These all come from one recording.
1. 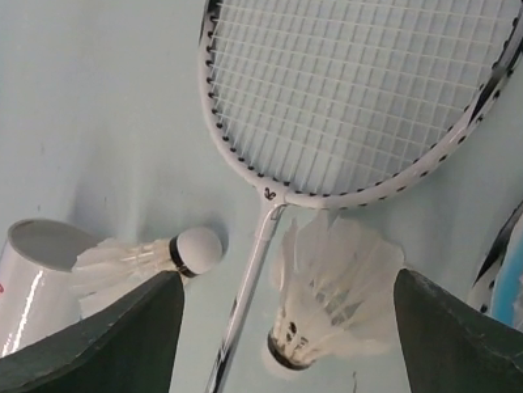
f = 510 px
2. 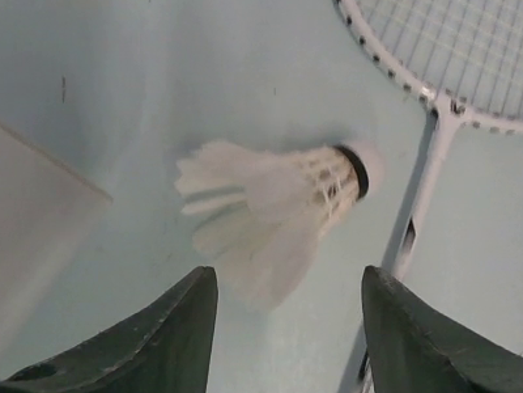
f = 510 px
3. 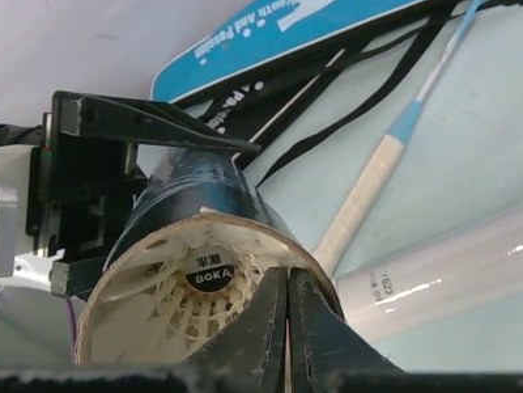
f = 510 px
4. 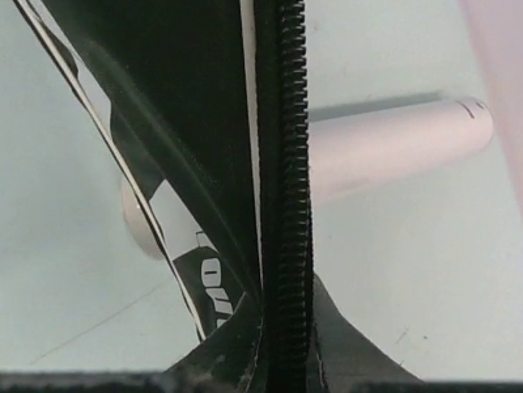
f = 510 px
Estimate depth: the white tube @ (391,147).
434 mm

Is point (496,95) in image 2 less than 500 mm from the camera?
yes

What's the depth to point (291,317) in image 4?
94 mm

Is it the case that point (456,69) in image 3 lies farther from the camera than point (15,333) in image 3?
no

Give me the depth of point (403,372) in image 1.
224 mm

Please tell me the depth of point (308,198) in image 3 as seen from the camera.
567 mm

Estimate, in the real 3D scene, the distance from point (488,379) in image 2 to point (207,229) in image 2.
158 mm

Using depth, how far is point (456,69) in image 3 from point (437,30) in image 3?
61 mm

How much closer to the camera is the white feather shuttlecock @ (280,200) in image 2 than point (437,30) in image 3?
379 mm

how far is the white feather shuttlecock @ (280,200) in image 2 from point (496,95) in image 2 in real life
133 mm

